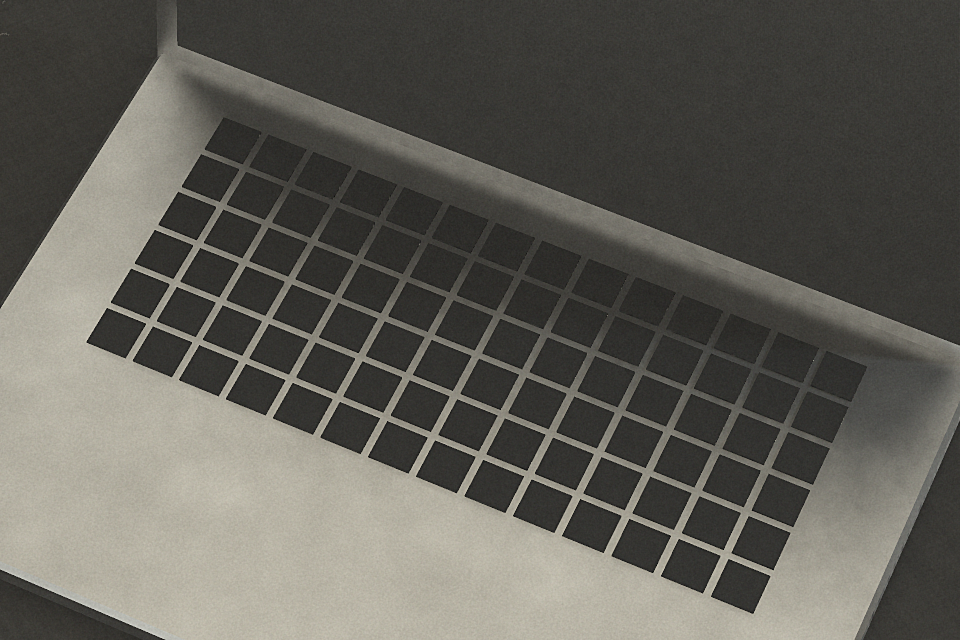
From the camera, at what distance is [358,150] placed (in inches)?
50.09

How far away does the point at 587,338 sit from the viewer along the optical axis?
1.23 m

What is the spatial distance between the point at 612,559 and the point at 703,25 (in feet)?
0.62

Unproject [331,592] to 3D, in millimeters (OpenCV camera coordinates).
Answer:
(-52, 95, 1172)

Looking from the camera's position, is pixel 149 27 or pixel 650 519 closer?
pixel 650 519

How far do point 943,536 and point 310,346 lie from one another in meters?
0.24

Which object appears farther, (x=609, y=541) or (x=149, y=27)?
(x=149, y=27)

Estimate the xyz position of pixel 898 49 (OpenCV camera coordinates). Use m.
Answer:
(0.140, -0.091, 1.123)

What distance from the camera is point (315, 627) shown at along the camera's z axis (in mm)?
1165

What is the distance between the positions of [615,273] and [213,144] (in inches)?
6.37

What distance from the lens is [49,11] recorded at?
1.32m

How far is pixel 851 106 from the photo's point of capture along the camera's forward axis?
1153mm

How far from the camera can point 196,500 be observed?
119.1 centimetres

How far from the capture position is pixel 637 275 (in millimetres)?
1244

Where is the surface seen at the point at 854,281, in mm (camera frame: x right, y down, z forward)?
(136, -14, 1219)

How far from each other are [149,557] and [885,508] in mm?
262

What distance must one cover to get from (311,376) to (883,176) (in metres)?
0.22

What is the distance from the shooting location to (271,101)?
128.4cm

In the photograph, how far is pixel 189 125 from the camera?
1.28m

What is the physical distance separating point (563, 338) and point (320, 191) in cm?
11.1
